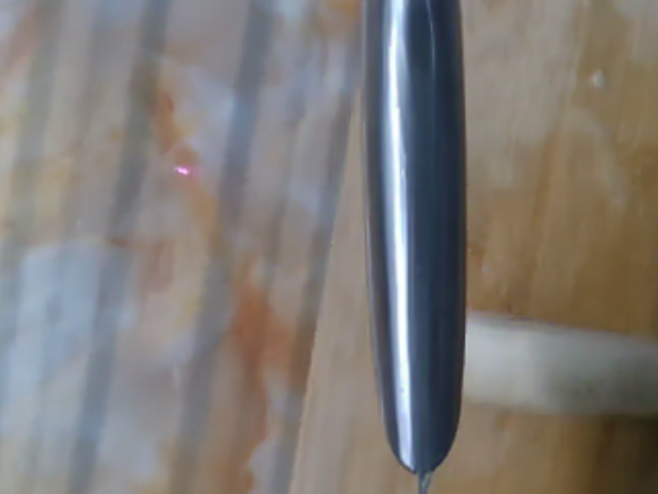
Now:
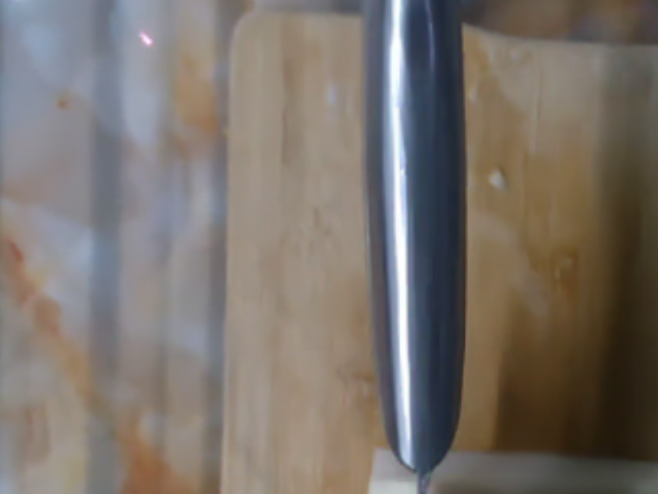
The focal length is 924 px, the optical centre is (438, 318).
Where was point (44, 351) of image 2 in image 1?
[177, 193]
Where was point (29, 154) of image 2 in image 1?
[186, 16]
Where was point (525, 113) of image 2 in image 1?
[629, 26]
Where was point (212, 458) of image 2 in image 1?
[311, 306]
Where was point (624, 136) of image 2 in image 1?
out of view
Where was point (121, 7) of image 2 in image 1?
out of view
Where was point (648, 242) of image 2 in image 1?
out of view
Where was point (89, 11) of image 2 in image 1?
out of view
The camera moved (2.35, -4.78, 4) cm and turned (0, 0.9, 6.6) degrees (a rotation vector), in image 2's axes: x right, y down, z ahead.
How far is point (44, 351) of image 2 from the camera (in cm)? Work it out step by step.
Match in image 1: (177, 193)
Lens distortion: small
With the camera's turn undone = (177, 193) rotated by (0, -0.9, -6.6) degrees = (149, 224)
Parallax in y = 224 - 351 = -127 px
Pixels from centre = 224 - 318 = -94 px
Depth = (focal length * move down - pixels from centre * move ahead) / parallax = (924 * (-4.78) - (-94) * 4) / (-127) = (-4416.72 - (-376)) / (-127) = -4040.72 / (-127) = 31.8 cm
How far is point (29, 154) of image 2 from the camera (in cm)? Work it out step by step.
Match in image 1: (186, 16)
Lens distortion: small
With the camera's turn undone = (186, 16) rotated by (0, -0.9, -6.6) degrees = (137, 47)
Parallax in x = 137 - 29 = 108 px
Pixels from centre = 137 - 438 = -301 px
Depth = (focal length * move right - pixels from centre * move ahead) / parallax = (924 * 2.35 - (-301) * 4) / 108 = (2171.4 - (-1204)) / 108 = 3375.4 / 108 = 31.3 cm
